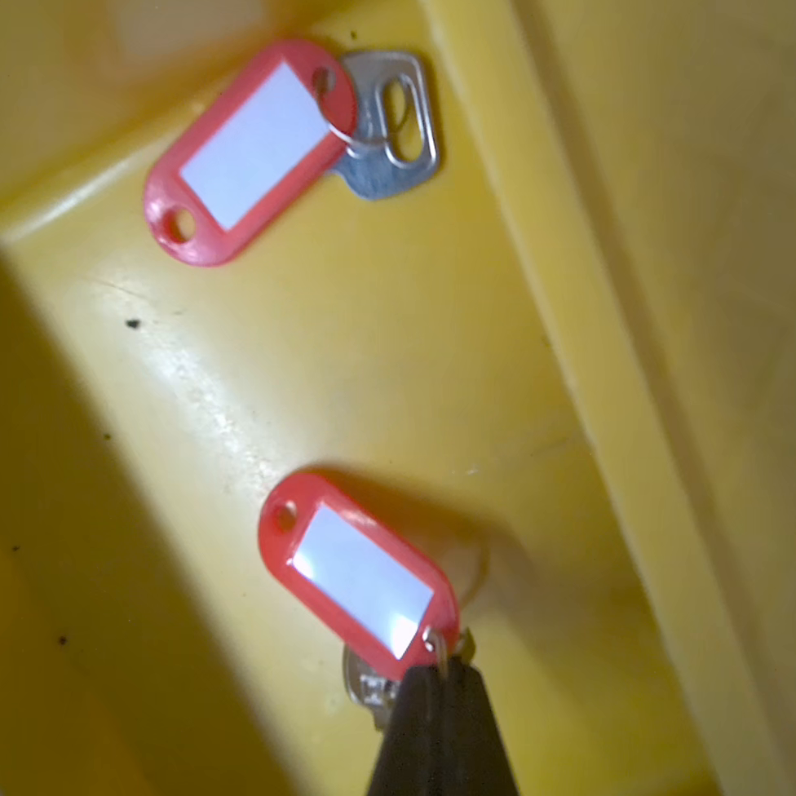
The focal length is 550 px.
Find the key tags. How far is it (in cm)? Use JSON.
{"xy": [258, 153], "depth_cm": 10.7}
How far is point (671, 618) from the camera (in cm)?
5.1
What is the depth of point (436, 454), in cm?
12.0
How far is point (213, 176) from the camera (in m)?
0.108
